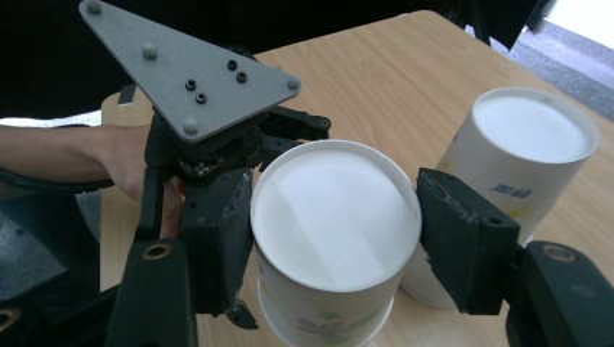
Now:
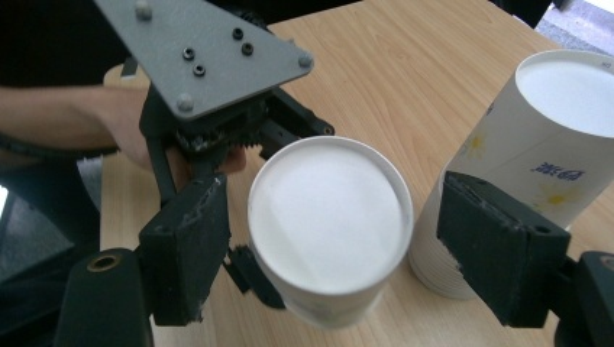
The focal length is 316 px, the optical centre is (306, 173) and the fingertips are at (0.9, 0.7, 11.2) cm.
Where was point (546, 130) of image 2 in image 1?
[498, 157]
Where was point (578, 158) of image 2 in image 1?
[526, 179]
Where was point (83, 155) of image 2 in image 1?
[82, 189]
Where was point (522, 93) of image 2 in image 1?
[479, 124]
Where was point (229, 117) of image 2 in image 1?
[228, 140]
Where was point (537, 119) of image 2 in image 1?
[491, 147]
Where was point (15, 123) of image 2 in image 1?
[18, 161]
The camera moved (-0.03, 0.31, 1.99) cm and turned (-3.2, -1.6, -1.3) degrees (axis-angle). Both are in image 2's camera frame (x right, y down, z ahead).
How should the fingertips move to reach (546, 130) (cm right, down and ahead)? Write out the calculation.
Match in image 1: (498, 157)
Lens distortion: small
With the camera's turn undone = (498, 157) rotated by (3.2, 1.6, 1.3) degrees = (512, 143)
Parallax in x = 512 - 546 = -34 px
Pixels from centre = 512 - 306 = 206 px
Depth = (focal length * move right - pixels from centre * move ahead) / parallax = (316 * (-0.03) - 206 * 1.99) / (-34) = (-9.48 - 409.94) / (-34) = -419.42 / (-34) = 12.3 cm
Right of the camera ~ 9.5 cm
Down from the camera ~ -1.7 cm
From the fingertips = (right, down, depth) - fingertips = (9.5, -1.7, 12.3) - (0.9, 0.7, 11.2) = (8.6, -2.4, 1.1) cm
Between the fingers? no
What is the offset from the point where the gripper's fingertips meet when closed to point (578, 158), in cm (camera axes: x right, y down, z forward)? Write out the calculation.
Match in image 1: (526, 179)
Lens distortion: small
With the camera's turn undone = (526, 179) rotated by (3.2, 1.6, 1.3) degrees = (539, 166)
Parallax in x = 539 - 578 = -39 px
Pixels from centre = 539 - 306 = 233 px
Depth = (focal length * move right - pixels from centre * move ahead) / parallax = (316 * (-0.03) - 233 * 1.99) / (-39) = (-9.48 - 463.67) / (-39) = -473.15 / (-39) = 12.1 cm
Right of the camera = (x - centre x) * depth / focal length = (578 - 306) * 12.1 / 316 = 10.4 cm
Down from the camera = (y - centre y) * depth / focal length = (158 - 173) * 12.1 / 316 = -0.6 cm
From the fingertips = (right, down, depth) - fingertips = (10.4, -0.6, 12.1) - (0.9, 0.7, 11.2) = (9.5, -1.3, 0.9) cm
Between the fingers? no
